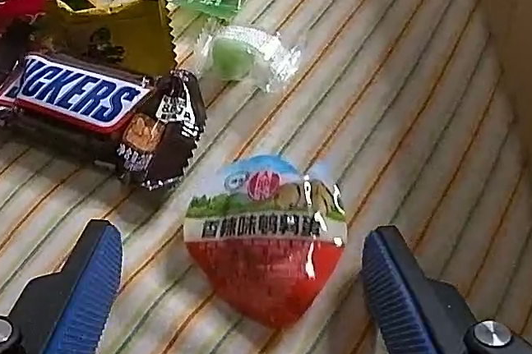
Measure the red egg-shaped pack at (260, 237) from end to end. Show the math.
Actual size ~ 3.7 cm
Edges: (228, 302), (295, 168)
Size in the image = sqrt((295 - 228)**2 + (302 - 168)**2) = 150 px
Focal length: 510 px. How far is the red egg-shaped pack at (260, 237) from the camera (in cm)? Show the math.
Distance from the camera = focal length * actual size / size in the image = 510 * 3.7 / 150 = 12.6 cm
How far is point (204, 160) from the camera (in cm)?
14.6
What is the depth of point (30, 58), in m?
0.152
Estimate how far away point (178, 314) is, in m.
0.118
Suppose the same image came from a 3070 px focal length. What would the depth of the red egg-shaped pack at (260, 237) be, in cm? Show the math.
Distance from the camera = focal length * actual size / size in the image = 3070 * 3.7 / 150 = 75.7 cm
